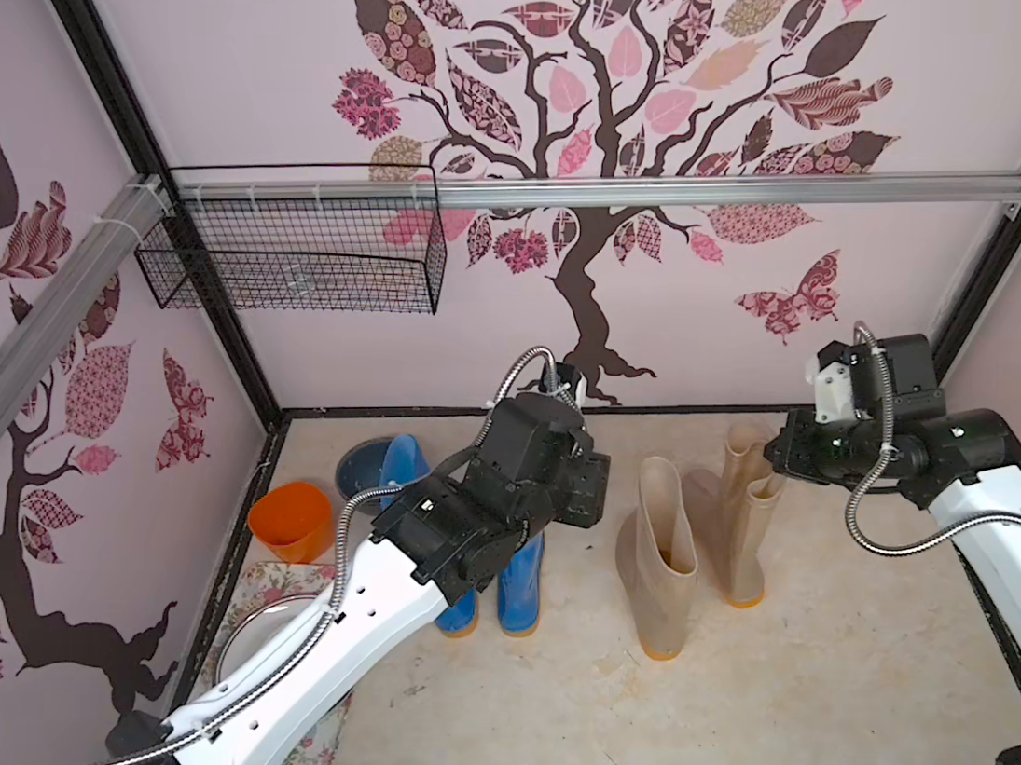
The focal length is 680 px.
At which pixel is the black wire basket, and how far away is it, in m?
(347, 256), 0.816 m
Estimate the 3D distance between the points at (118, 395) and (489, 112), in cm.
59.5
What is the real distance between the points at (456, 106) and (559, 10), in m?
0.170
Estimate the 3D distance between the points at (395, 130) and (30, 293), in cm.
46.4
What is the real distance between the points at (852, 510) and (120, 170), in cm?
95.9
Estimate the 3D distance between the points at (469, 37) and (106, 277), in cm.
50.8
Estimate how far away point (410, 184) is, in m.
0.931
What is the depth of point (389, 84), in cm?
84.6
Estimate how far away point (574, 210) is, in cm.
99.4
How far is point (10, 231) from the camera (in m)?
0.690
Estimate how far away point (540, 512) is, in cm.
55.2
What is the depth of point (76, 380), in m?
0.781
